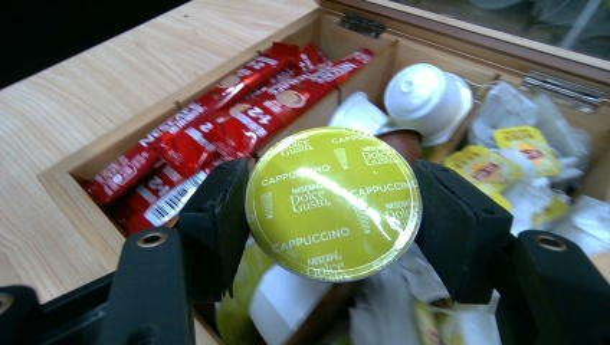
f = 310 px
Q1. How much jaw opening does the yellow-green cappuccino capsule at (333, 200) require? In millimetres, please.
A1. ~47 mm

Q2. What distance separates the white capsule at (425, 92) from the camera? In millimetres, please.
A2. ~181 mm

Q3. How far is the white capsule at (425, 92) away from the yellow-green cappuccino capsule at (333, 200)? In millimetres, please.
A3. ~129 mm

